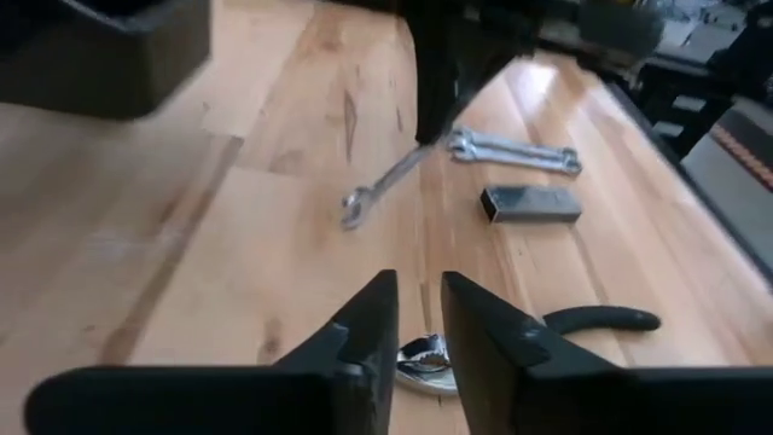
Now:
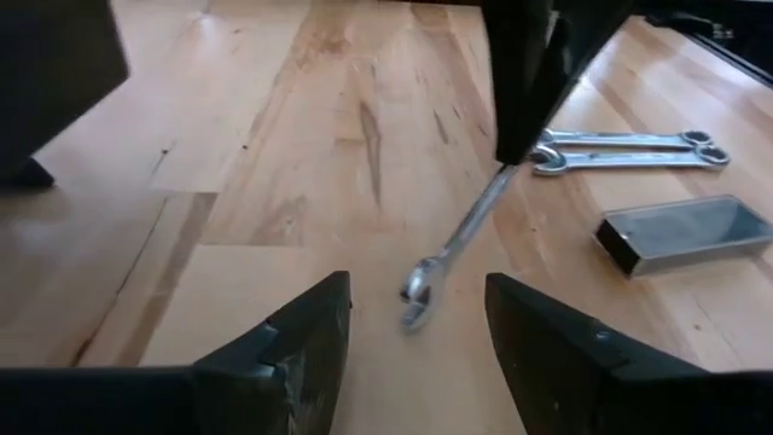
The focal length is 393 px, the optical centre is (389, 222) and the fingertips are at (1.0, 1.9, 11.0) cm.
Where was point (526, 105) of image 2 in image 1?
[434, 111]
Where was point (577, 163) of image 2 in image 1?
[483, 156]
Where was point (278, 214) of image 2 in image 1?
[283, 156]
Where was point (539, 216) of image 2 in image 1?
[448, 184]
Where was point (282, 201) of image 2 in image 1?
[286, 149]
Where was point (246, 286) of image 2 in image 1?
[262, 193]
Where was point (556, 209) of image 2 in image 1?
[461, 182]
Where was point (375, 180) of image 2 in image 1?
[348, 145]
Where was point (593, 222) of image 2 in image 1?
[481, 191]
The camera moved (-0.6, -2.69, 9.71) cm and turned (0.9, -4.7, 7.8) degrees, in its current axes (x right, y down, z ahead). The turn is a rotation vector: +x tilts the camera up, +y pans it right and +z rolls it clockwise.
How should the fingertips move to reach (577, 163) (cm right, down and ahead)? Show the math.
Same point in image 1: (483, 156)
Lens distortion: small
Without the rotation = (483, 156) rotated by (-0.9, 4.7, -7.8) degrees = (508, 146)
Shift in x = 508 - 577 = -69 px
Pixels from centre = 508 - 389 = 119 px
Depth = (focal length * move right - pixels from centre * move ahead) / shift = (393 * (-0.6) - 119 * 9.71) / (-69) = (-235.8 - 1155.49) / (-69) = -1391.29 / (-69) = 20.2 cm
Right of the camera = (x - centre x) * depth / focal length = (577 - 389) * 20.2 / 393 = 9.7 cm
Down from the camera = (y - centre y) * depth / focal length = (163 - 222) * 20.2 / 393 = -3.0 cm
From the fingertips = (right, down, depth) - fingertips = (9.7, -3.0, 20.2) - (1.0, 1.9, 11.0) = (8.7, -4.9, 9.2) cm
Between the fingers? no
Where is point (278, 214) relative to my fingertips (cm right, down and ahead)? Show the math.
Same point in image 1: (283, 156)
Lens distortion: small
Without the rotation = (283, 156) rotated by (-0.9, 4.7, -7.8) degrees = (310, 176)
Shift in y = 176 - 214 = -38 px
Pixels from centre = 176 - 222 = -46 px
Depth = (focal length * move down - pixels from centre * move ahead) / shift = (393 * (-2.69) - (-46) * 9.71) / (-38) = (-1057.17 - (-446.66)) / (-38) = -610.51 / (-38) = 16.1 cm
Right of the camera = (x - centre x) * depth / focal length = (278 - 389) * 16.1 / 393 = -4.5 cm
Down from the camera = (y - centre y) * depth / focal length = (214 - 222) * 16.1 / 393 = -0.3 cm
From the fingertips = (right, down, depth) - fingertips = (-4.5, -0.3, 16.1) - (1.0, 1.9, 11.0) = (-5.5, -2.2, 5.1) cm
Between the fingers? no
